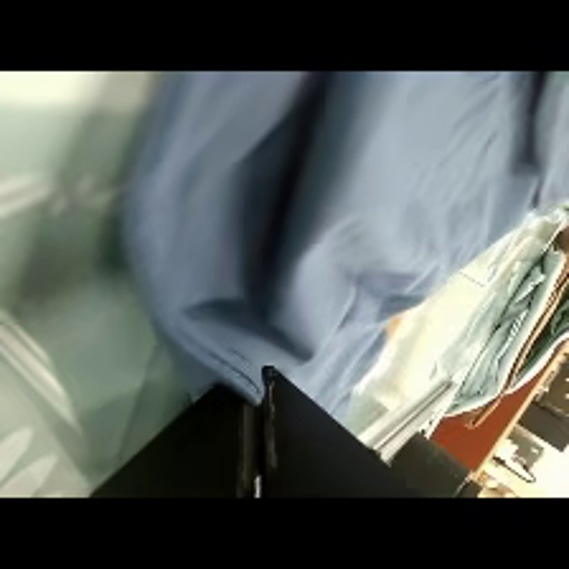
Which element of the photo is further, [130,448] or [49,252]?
[130,448]

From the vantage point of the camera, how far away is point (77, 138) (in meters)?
0.132

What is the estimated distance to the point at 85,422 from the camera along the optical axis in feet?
0.646

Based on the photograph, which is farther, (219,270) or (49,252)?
(219,270)

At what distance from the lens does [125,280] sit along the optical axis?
0.172m

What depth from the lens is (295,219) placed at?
0.212m

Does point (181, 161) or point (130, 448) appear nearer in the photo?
point (181, 161)

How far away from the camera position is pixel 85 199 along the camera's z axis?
0.144 metres

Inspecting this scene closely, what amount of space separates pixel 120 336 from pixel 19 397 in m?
0.034

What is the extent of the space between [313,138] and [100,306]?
0.286 ft

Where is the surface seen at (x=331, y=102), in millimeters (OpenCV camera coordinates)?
(21, -61, 193)

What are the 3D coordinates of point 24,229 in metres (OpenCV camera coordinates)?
(-0.053, -0.014, 0.135)

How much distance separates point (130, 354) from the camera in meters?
0.194

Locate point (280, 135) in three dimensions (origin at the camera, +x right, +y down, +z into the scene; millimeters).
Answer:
(5, -49, 189)

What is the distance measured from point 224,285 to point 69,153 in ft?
0.279

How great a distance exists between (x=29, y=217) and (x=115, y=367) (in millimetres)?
70

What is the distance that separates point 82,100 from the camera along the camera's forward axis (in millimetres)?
127

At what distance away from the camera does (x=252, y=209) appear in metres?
0.198

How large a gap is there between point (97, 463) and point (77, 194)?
0.114 metres

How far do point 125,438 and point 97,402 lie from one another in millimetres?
31

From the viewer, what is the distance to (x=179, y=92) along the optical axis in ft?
0.481
